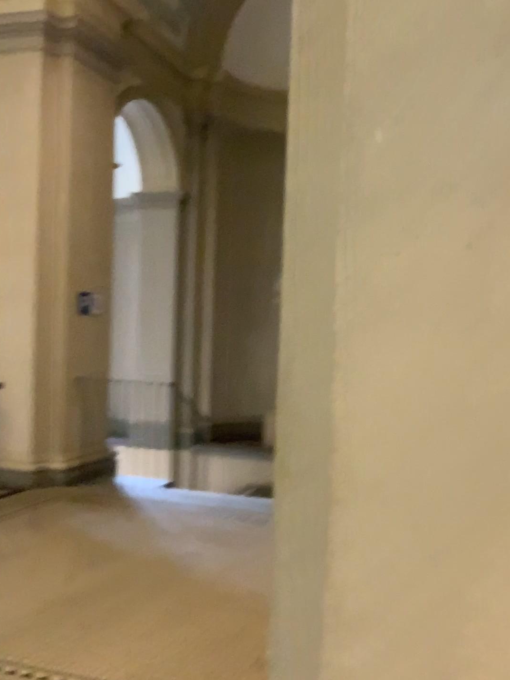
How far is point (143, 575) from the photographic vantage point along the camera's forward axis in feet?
15.2

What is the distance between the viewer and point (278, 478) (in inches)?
74.3

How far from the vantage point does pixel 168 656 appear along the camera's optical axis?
3483mm

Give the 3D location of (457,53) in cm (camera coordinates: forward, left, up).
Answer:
(156, -41, 57)

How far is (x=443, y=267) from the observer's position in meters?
1.56

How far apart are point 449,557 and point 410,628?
0.58 feet

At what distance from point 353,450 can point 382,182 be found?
565 millimetres

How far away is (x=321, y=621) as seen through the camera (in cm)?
168

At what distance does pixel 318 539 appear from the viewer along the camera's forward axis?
1.81 m

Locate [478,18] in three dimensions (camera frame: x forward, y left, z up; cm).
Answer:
(154, -45, 64)

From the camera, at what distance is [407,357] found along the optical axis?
1587mm

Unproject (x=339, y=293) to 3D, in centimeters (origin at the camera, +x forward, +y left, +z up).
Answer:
(165, -18, 10)

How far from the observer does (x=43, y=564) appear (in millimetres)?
4789

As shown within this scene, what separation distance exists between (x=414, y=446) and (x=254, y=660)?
227 centimetres

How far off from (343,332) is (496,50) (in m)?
0.64

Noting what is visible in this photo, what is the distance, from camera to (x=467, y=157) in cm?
155
